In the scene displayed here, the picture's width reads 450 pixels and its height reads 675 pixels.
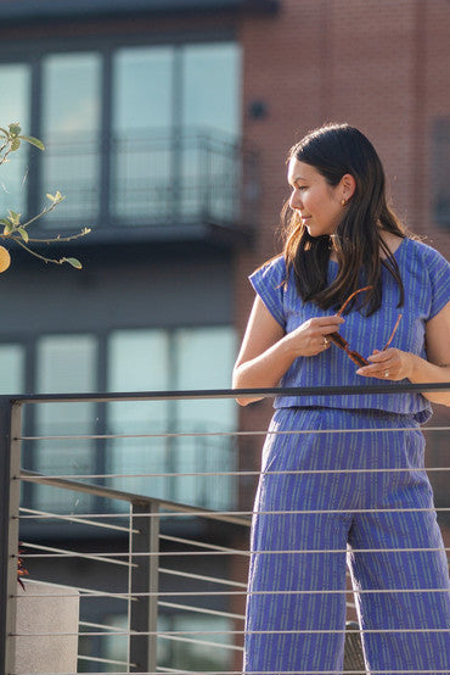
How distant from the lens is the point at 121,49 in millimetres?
45612

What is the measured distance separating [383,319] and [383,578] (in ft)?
2.04

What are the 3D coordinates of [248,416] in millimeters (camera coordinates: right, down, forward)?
(249, 822, 42832)

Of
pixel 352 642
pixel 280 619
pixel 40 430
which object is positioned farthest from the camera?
pixel 40 430

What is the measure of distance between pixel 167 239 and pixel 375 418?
34859 millimetres

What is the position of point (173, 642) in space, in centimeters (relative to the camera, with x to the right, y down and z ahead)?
(-54, 318, 4263)

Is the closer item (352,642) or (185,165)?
(352,642)

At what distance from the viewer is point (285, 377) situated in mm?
9681

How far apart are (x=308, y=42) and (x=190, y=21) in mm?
1473

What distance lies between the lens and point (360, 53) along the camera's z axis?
44000 millimetres

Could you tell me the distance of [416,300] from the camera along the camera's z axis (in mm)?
9685

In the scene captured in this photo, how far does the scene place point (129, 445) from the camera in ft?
147

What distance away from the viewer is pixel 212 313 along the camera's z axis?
1769 inches

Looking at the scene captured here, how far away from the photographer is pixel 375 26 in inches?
1729

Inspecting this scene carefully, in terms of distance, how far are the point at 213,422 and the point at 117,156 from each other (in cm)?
359

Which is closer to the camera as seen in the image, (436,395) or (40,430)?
(436,395)

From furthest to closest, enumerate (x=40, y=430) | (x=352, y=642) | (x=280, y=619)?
(x=40, y=430)
(x=352, y=642)
(x=280, y=619)

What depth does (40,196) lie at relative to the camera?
44946 mm

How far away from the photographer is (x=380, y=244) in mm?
9614

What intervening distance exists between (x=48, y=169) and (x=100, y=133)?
0.78 m

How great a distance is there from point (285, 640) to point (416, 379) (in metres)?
0.68

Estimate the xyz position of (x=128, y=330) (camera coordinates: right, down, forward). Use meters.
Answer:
(-1.07, -0.07, 45.45)
